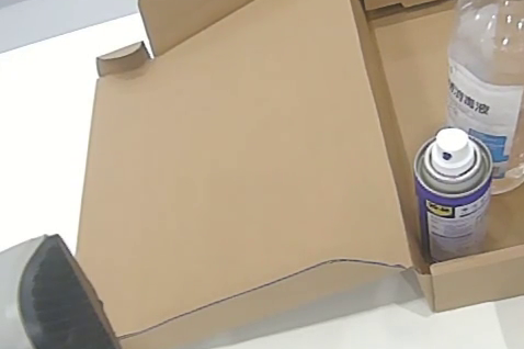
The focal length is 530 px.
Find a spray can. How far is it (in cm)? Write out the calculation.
Location: (451, 166)
Edge pixels: (417, 194), (489, 194)
Span in the image = 489 - 417 = 72 px
True span ~ 4.1 cm
Distance = focal length * true span / span in the image = 530 * 4.1 / 72 = 30.2 cm
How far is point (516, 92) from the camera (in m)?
0.289
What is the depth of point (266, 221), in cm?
36.1
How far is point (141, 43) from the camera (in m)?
0.509
